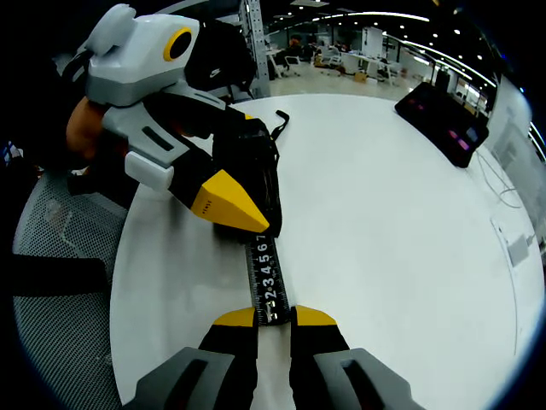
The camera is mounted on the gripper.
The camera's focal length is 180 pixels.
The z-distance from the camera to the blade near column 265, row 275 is 131mm.
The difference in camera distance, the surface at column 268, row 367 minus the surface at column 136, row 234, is -82mm.
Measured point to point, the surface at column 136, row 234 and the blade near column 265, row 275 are 181mm apart.
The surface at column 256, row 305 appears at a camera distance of 116mm.
